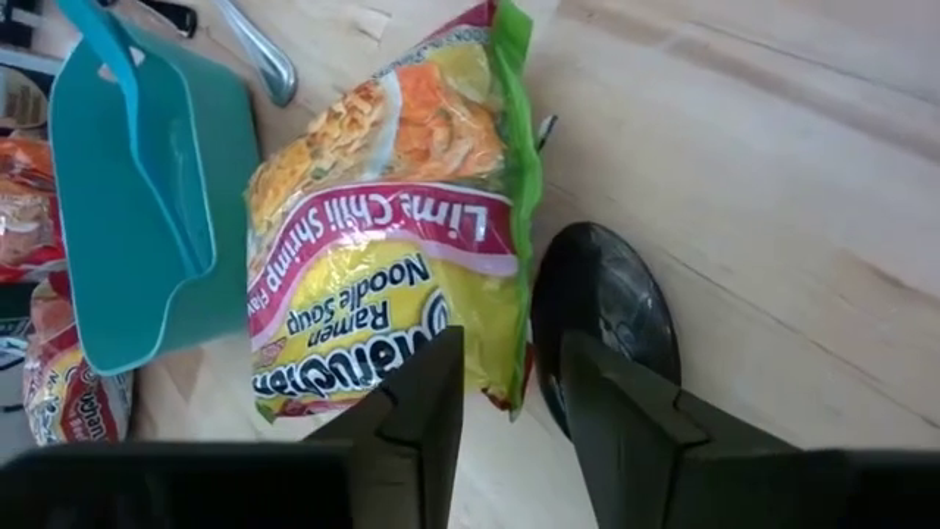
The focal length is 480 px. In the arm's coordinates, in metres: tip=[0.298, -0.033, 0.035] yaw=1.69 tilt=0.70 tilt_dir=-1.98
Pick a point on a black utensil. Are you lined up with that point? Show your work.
Black utensil: at (610, 307)
Spot straight below the gripper: (529, 343)
Error right in the image ≈ 0.007 m
Error up in the image ≈ 0.006 m
Image right, in the arm's axes = (cos(yaw), sin(yaw)) = (cos(1.69), sin(1.69)) = (-0.119, 0.993)
Image up, in the arm's axes = (-sin(yaw), cos(yaw)) = (-0.993, -0.119)
Move = error right × image right + error up × image up = 0.007 × (-0.119, 0.993) + 0.006 × (-0.993, -0.119) = (-0.007, 0.006) m
Goal = tip + move = (0.298, -0.033) + (-0.007, 0.006) = (0.291, -0.027) m
Length of the move = √((-0.007)² + 0.006²) = 0.009 m
Lined up (within 0.02 m)? 0.009 < 0.02, so yes
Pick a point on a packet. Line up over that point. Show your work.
Packet: at (391, 252)
Spot straight below the gripper: (529, 343)
Error right in the image ≈ -0.038 m
Error up in the image ≈ 0.022 m
Image right, in the arm's axes = (cos(yaw), sin(yaw)) = (cos(1.69), sin(1.69)) = (-0.119, 0.993)
Image up, in the arm's axes = (-sin(yaw), cos(yaw)) = (-0.993, -0.119)
Move = error right × image right + error up × image up = -0.038 × (-0.119, 0.993) + 0.022 × (-0.993, -0.119) = (-0.017, -0.040) m
Goal = tip + move = (0.298, -0.033) + (-0.017, -0.040) = (0.281, -0.073) m
Length of the move = √((-0.017)² + (-0.040)²) = 0.043 m
Lined up before the move (within 0.02 m)? 0.043 ≥ 0.02, so no
